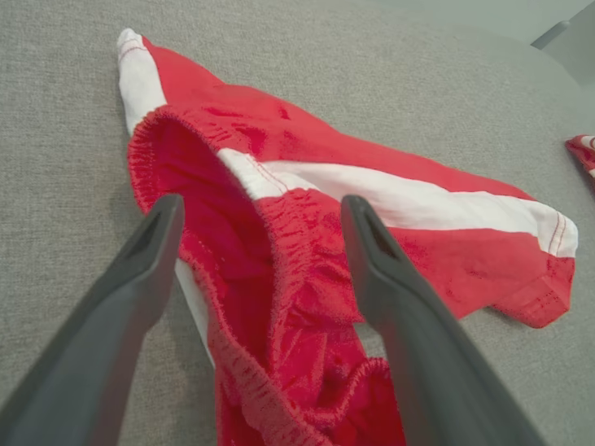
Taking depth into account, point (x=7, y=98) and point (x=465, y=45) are 40.4 cm apart.
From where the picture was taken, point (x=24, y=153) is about 15.9 cm away.
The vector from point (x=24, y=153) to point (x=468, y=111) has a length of 33.0 cm.
